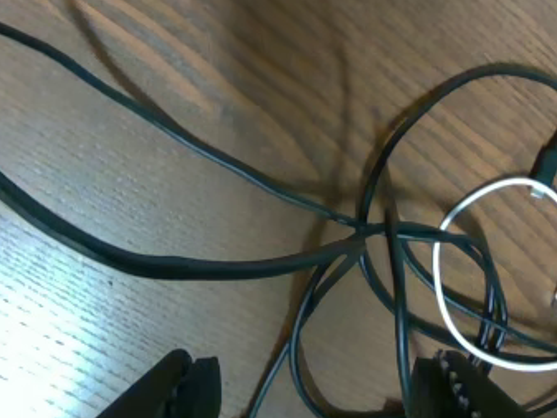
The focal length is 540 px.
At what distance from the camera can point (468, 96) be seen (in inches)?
11.20

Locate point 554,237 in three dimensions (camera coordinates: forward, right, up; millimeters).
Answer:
(308, 164, -17)

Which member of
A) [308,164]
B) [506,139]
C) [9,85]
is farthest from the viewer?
[506,139]

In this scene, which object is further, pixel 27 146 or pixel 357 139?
pixel 357 139

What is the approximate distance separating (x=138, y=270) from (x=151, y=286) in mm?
10

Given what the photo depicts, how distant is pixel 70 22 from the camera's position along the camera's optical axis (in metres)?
0.240

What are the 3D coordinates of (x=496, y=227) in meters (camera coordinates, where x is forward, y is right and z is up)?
(0.299, 0.125, -0.010)

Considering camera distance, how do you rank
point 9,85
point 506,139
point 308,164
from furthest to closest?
point 506,139 → point 308,164 → point 9,85

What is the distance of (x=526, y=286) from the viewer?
0.308m

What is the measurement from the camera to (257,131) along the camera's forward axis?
264 millimetres

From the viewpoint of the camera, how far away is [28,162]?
0.804 feet

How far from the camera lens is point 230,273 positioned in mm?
271

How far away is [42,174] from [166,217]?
0.057 m

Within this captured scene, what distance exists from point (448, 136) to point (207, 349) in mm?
168

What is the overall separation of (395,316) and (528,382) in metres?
0.102

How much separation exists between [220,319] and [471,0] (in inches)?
8.38

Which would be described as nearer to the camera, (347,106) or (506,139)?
(347,106)

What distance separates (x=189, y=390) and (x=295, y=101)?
193 mm

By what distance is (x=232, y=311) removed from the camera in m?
0.274

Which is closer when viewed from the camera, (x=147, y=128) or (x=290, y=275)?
(x=147, y=128)

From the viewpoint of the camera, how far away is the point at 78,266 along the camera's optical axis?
0.255m

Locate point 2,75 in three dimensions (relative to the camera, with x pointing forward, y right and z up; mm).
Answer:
(238, -119, 58)

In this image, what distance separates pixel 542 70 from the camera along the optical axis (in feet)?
0.957
